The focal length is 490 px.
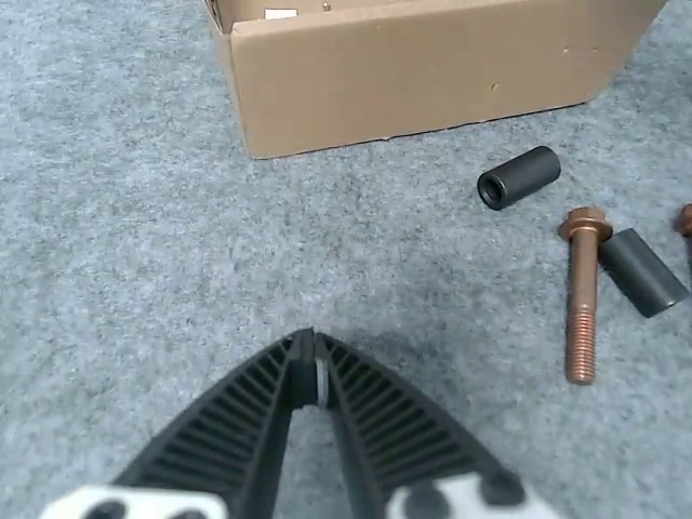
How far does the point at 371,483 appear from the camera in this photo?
80 mm

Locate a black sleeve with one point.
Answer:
(518,175)

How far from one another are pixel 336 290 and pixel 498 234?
0.074 metres

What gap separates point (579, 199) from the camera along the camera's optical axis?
216 mm

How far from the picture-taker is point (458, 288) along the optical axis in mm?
197

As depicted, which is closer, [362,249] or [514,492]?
[514,492]

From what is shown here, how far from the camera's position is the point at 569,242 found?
20.5 centimetres

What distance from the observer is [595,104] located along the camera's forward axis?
0.783 ft

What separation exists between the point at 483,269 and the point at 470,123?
75 mm

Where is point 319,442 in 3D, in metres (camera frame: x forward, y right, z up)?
(0.165, -0.006, -0.062)

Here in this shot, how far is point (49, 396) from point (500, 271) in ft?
0.573

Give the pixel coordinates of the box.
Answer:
(433, 65)

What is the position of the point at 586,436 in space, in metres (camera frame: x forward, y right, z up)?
(0.175, 0.089, -0.064)

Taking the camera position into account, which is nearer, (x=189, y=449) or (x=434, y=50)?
(x=189, y=449)

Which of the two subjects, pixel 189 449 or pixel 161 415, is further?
pixel 161 415

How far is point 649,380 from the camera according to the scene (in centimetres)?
18.4

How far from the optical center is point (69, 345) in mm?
179

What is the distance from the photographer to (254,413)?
0.323 feet

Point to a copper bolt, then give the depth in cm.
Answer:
(583, 297), 18.3 cm

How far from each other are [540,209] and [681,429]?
0.098m
